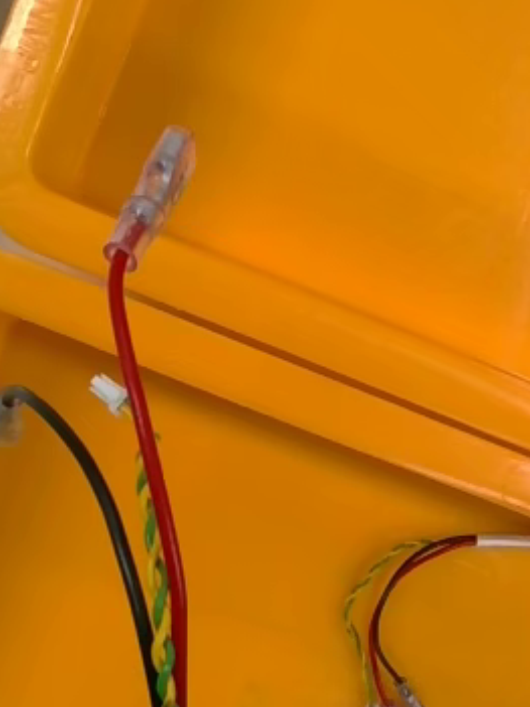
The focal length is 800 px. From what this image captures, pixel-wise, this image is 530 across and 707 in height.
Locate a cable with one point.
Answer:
(144,436)

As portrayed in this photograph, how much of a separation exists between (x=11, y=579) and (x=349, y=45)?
0.213 metres

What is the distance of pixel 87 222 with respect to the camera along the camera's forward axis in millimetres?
198

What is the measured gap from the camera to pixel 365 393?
0.696 feet

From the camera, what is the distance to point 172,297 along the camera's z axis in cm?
20.3

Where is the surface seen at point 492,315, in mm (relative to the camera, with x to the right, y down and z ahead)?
(77, -12, 282)

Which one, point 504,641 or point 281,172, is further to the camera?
point 504,641

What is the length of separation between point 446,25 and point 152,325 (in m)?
0.147

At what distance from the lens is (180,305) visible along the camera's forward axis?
203 mm

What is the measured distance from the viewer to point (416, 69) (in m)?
0.270

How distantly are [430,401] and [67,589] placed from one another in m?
0.145

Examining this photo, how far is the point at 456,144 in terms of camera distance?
10.78 inches

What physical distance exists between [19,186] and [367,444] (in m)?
0.111

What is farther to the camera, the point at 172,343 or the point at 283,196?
the point at 283,196

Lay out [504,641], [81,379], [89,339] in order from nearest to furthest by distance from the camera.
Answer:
[89,339], [81,379], [504,641]

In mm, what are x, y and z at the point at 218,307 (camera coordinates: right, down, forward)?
(-12, -12, 204)

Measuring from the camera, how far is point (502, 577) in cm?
29.2

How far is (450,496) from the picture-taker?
28.7 centimetres
